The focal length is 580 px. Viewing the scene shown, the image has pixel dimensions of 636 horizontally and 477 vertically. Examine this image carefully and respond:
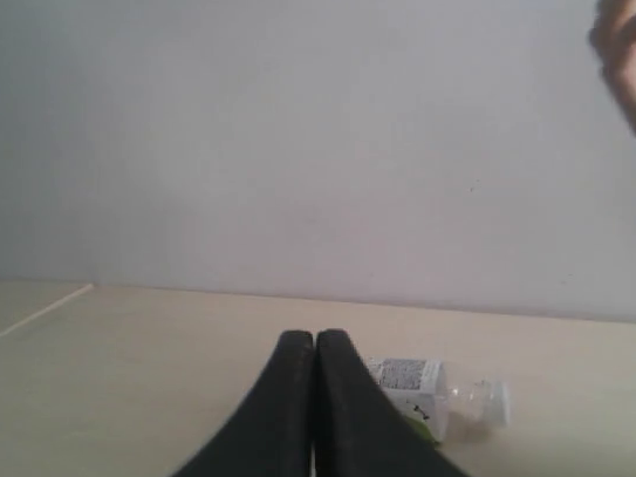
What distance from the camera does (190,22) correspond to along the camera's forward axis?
781mm

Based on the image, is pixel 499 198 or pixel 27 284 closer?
pixel 499 198

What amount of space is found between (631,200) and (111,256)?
83.1cm

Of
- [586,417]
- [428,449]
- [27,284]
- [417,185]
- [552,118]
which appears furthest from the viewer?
[27,284]

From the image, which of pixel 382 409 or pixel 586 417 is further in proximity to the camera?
pixel 586 417

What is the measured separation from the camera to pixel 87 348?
0.846 meters

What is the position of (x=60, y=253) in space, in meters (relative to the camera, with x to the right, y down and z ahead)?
(-0.496, 0.029, 1.115)

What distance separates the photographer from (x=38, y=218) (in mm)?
1100

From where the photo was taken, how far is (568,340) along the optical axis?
2.163 feet

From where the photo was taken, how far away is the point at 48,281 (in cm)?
115.5

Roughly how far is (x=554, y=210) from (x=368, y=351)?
273 millimetres

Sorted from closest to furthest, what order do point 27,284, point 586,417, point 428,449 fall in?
1. point 428,449
2. point 586,417
3. point 27,284

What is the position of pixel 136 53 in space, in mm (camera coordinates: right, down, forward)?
(-268, -273, 842)

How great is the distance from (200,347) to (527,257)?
44.0 cm

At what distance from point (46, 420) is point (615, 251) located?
680 mm

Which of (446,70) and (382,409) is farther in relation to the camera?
(446,70)

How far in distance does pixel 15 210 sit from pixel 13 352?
0.357 meters

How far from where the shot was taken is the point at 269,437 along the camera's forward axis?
0.078 meters

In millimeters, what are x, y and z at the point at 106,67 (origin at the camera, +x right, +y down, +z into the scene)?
(-326, -263, 878)

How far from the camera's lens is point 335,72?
2.354ft

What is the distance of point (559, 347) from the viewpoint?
64.8 centimetres

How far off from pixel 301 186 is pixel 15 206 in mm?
640

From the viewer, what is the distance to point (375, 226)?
784 mm
